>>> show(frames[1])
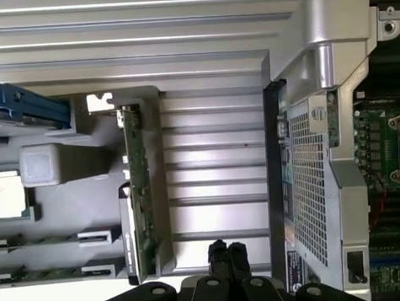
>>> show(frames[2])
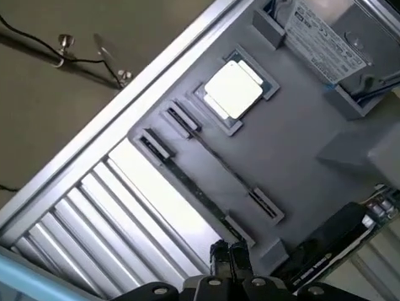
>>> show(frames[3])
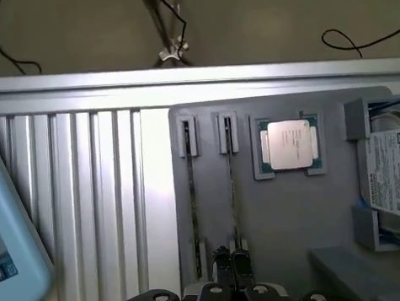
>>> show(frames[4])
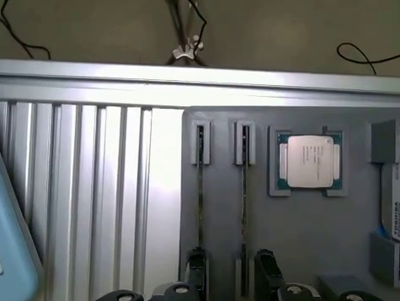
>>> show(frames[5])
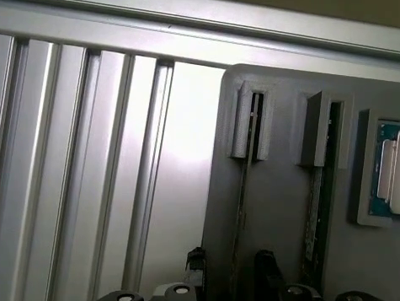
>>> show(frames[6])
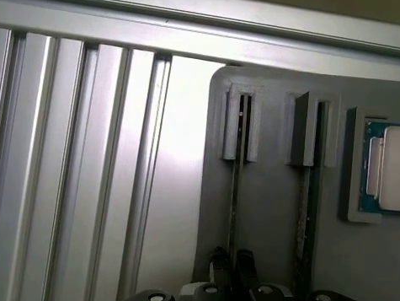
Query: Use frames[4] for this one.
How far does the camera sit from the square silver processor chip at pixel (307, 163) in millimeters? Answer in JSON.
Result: {"value_mm": 268}
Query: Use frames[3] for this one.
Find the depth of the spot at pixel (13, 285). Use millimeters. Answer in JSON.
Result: {"value_mm": 273}
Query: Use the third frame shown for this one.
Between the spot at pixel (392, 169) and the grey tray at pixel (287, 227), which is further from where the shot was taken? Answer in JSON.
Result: {"value": "grey tray at pixel (287, 227)"}
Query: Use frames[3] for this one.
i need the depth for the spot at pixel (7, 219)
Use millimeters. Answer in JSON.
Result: {"value_mm": 273}
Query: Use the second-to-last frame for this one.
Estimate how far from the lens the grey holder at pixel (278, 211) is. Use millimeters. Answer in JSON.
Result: {"value_mm": 171}
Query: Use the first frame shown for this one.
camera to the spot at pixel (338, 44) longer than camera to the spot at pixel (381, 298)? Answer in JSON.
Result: {"value": false}
